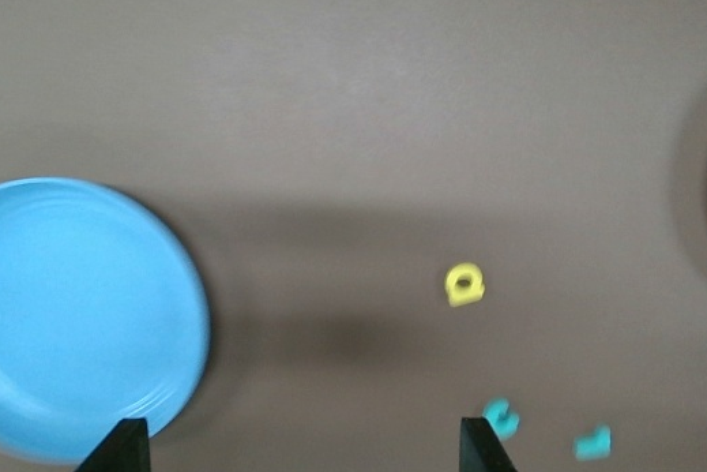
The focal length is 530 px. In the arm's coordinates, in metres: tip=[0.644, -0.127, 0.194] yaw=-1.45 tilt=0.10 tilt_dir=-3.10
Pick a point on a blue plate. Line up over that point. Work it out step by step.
Blue plate: at (57, 306)
Spot straight below the gripper: (326, 262)
Error right in the image ≈ -0.190 m
Error up in the image ≈ -0.027 m
Image right, in the arm's axes = (cos(yaw), sin(yaw)) = (cos(-1.45), sin(-1.45)) = (0.121, -0.993)
Image up, in the arm's axes = (-sin(yaw), cos(yaw)) = (0.993, 0.121)
Move = error right × image right + error up × image up = -0.190 × (0.121, -0.993) + (-0.027) × (0.993, 0.121) = (-0.050, 0.185) m
Target = tip + move = (0.644, -0.127) + (-0.050, 0.185) = (0.594, 0.058) m
Distance to move = √((-0.050)² + 0.185²) = 0.192 m
Lined up before the move (within 0.02 m)? 0.192 ≥ 0.02, so no
